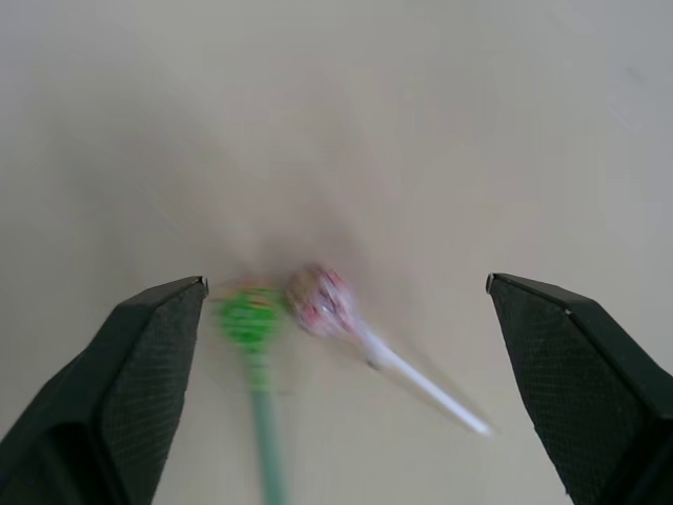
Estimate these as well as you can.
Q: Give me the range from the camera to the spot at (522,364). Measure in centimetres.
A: 8.7 cm.
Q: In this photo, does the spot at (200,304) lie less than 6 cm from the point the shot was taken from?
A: No.
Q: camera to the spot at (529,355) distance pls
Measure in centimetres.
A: 8.4 cm.
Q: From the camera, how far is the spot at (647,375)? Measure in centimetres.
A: 6.0 cm.
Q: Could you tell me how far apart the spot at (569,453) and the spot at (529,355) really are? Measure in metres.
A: 0.019 m.
